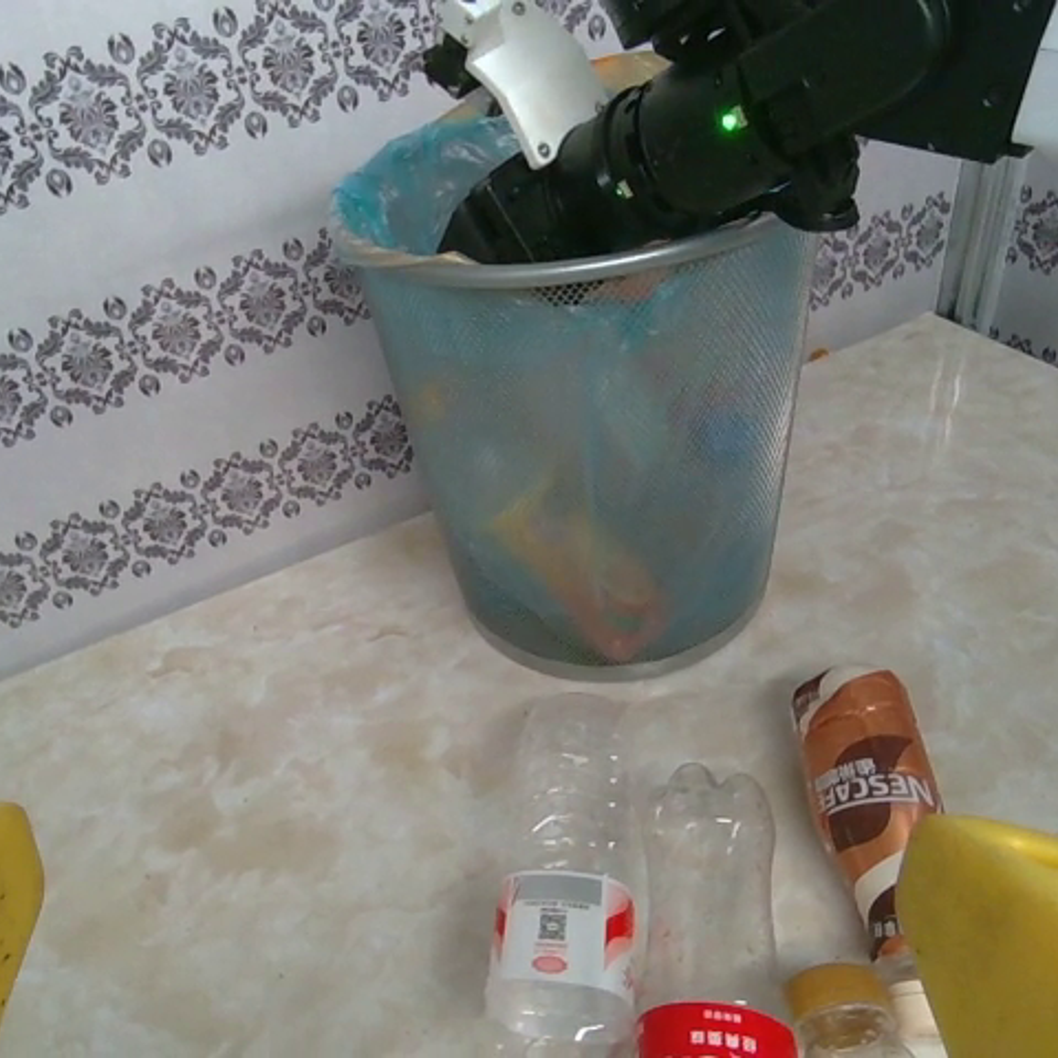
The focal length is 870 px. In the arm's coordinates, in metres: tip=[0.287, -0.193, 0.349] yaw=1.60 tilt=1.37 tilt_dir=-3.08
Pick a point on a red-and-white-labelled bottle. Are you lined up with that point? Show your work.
Red-and-white-labelled bottle: at (569, 882)
Spot straight below the gripper: below the picture
Error right in the picture ≈ 0.008 m
Error up in the picture ≈ 0.156 m
Picture right, in the arm's axes = (cos(yaw), sin(yaw)) = (cos(1.60), sin(1.60)) = (-0.029, 1.000)
Picture up, in the arm's axes = (-sin(yaw), cos(yaw)) = (-1.000, -0.029)
Move = error right × picture right + error up × picture up = 0.008 × (-0.029, 1.000) + 0.156 × (-1.000, -0.029) = (-0.156, 0.003) m
Goal = tip + move = (0.287, -0.193) + (-0.156, 0.003) = (0.131, -0.190) m
Length of the move = √((-0.156)² + 0.003²) = 0.156 m
Lined up (within 0.02 m)? 0.156 ≥ 0.02, so no
